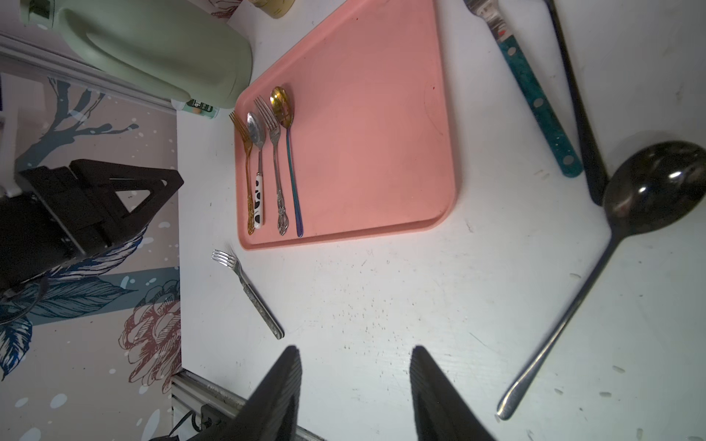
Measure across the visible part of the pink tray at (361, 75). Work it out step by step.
True size ≈ 27.5 cm
Opposite edges: (326, 19), (350, 238)
Apparent size = √((350 − 326)² + (238 − 19)²) = 220 px
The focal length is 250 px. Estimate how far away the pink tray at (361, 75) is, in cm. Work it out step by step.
Distance = focal length × true size ÷ apparent size = 250 × 27.5 ÷ 220 = 31.2 cm
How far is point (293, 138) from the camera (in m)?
0.374
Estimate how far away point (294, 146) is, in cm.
37.2
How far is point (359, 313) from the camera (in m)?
0.294
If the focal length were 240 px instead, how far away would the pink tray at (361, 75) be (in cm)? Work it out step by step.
Distance = focal length × true size ÷ apparent size = 240 × 27.5 ÷ 220 = 30.0 cm
